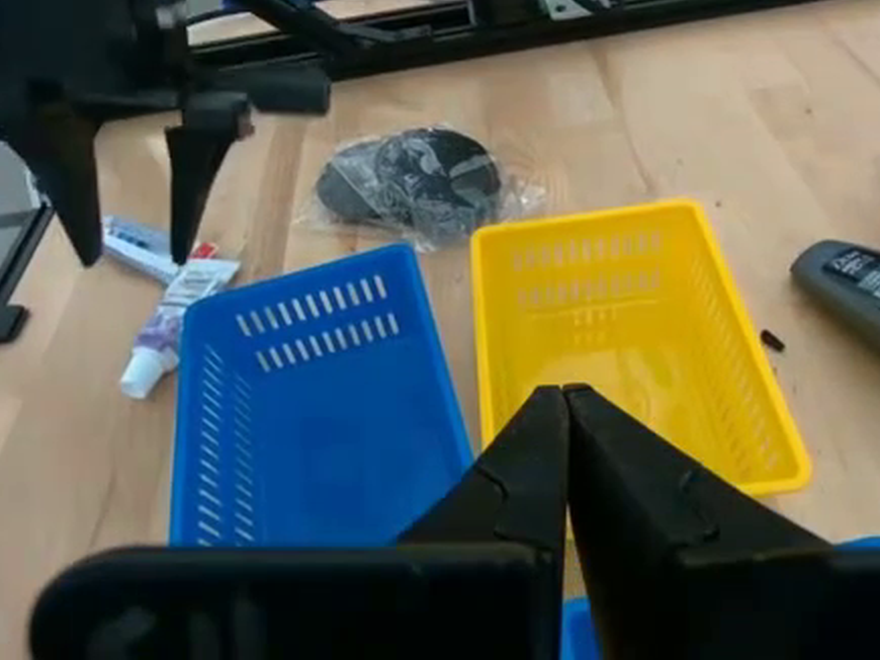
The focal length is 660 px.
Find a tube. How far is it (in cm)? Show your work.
Position in the image: (203, 276)
Edges: (127, 395), (215, 259)
Size in pixels = √((215 − 127)² + (395 − 259)²) = 162 px
True size ≈ 9.7 cm
Distance from the camera = focal length × true size ÷ size in pixels = 660 × 9.7 ÷ 162 = 39.5 cm
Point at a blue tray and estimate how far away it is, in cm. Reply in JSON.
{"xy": [320, 434], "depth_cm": 32.4}
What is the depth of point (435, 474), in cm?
30.2
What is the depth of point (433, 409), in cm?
32.5
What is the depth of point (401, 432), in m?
0.320
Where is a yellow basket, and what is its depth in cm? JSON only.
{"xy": [607, 302], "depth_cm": 34.8}
